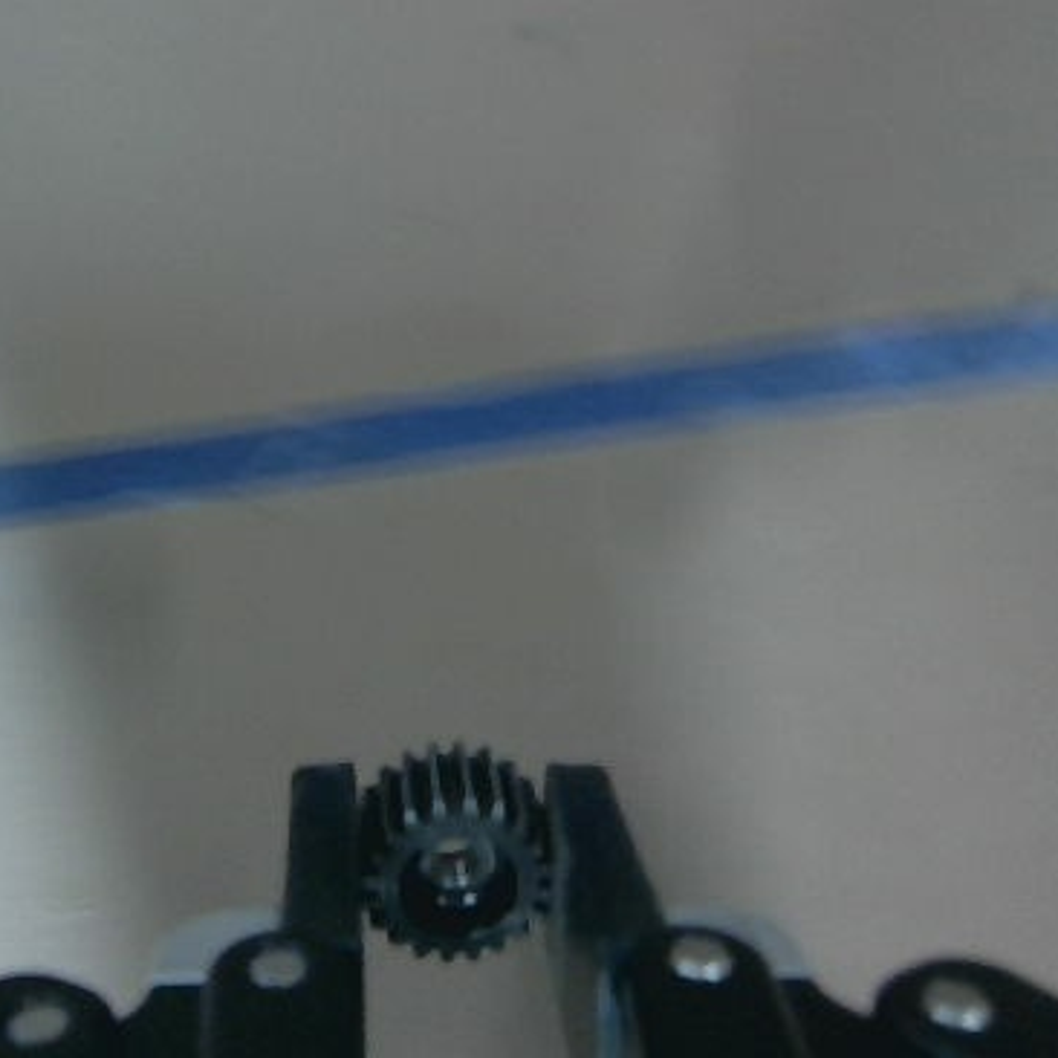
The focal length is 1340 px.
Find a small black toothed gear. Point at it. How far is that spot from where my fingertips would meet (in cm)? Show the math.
Where the fingertips would meet: at (450, 850), depth ≈ 16.0 cm
Small black toothed gear: at (449, 833), depth ≈ 14.0 cm
Forward = object depth − fingertip depth = 14.0 − 16.0 = -2.0 cm
Right of the fingertips ≈ -0.2 cm
Down from the fingertips ≈ -0.9 cm
Distance = √(forward² + right² + down²) = √((-2.0)² + (-0.2)² + (-0.9)²) = 2.2 cm
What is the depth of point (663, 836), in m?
0.233
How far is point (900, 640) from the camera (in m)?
0.219
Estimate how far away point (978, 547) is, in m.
0.214
